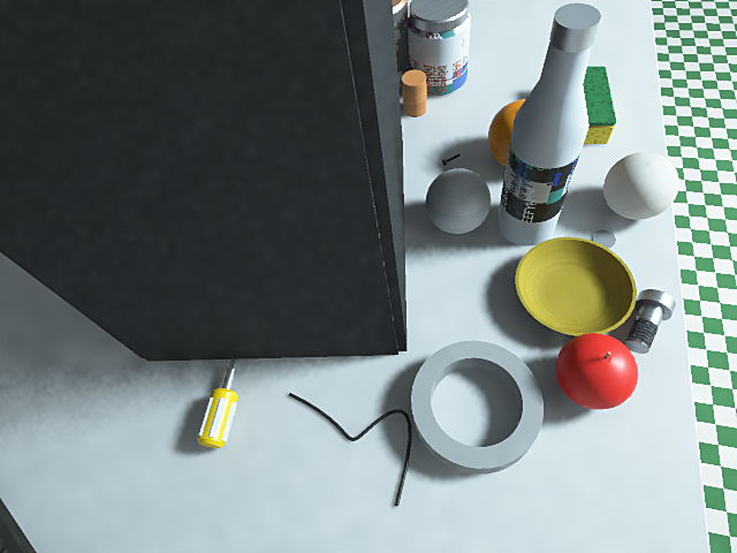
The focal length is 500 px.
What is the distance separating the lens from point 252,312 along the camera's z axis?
40.3cm

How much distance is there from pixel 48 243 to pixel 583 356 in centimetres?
39.4

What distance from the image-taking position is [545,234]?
506 mm

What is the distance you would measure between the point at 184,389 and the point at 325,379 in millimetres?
137

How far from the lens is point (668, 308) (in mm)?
437

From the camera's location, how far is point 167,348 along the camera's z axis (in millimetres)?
471

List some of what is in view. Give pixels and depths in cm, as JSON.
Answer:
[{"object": "bottle", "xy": [548, 131], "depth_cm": 39.5}, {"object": "ball", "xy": [640, 186], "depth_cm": 47.2}]

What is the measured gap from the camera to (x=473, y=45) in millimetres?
699

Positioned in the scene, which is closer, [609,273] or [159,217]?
[159,217]

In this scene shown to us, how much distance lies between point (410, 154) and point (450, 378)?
11.19 inches

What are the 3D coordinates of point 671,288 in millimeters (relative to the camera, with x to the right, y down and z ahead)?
(289, 12, 476)

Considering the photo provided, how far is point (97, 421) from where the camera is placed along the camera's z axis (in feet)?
1.55

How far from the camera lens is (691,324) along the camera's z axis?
1.32 metres

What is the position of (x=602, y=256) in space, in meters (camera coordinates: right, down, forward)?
(0.227, -0.019, 0.482)

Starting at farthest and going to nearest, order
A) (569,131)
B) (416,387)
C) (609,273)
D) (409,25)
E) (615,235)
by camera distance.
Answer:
(409,25)
(615,235)
(609,273)
(416,387)
(569,131)

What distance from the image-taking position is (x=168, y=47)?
20.2cm

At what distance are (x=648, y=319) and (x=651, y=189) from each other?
126mm

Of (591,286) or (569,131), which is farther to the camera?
(591,286)
